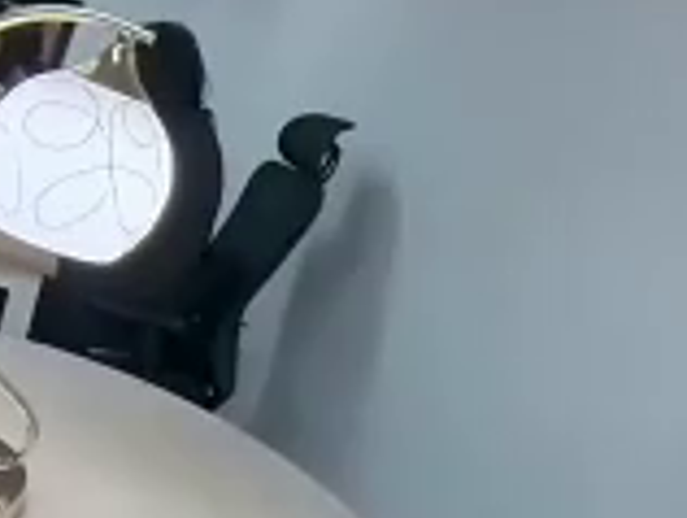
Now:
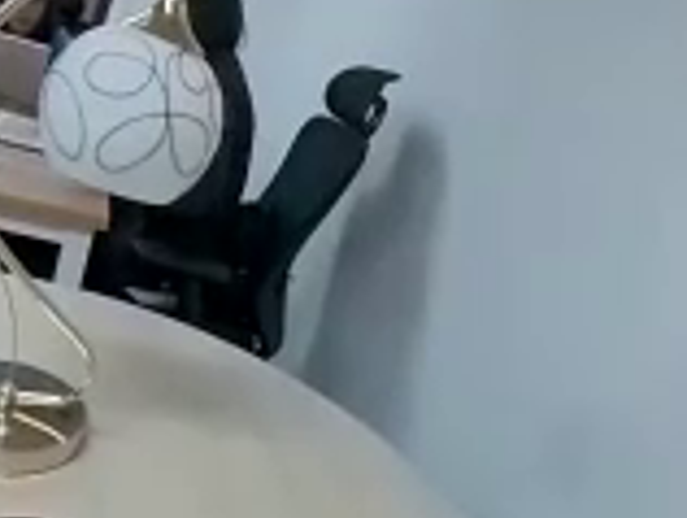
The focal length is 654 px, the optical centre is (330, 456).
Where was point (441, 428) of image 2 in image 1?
[397, 482]
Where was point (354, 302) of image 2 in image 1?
[307, 350]
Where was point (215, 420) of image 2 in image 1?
[161, 484]
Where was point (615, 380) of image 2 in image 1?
[570, 433]
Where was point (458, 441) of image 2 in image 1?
[413, 493]
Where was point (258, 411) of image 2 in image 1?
[207, 475]
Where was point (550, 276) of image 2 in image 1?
[504, 327]
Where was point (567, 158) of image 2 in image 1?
[521, 210]
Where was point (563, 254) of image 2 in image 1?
[517, 305]
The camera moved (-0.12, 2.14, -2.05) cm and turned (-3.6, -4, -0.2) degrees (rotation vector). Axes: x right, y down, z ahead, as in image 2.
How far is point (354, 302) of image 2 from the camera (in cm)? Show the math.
Match in image 1: (307, 350)
Lens distortion: small
With the camera's turn undone = (307, 350) rotated by (3.6, 4, 0.2) degrees = (353, 307)
Shift in y = 307 - 302 = 5 px, too small to triangulate
Depth by eye ≈ 175.8 cm
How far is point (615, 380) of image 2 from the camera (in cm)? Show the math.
Match in image 1: (570, 433)
Lens distortion: too large to triangulate
Depth by eye ≈ 97.8 cm
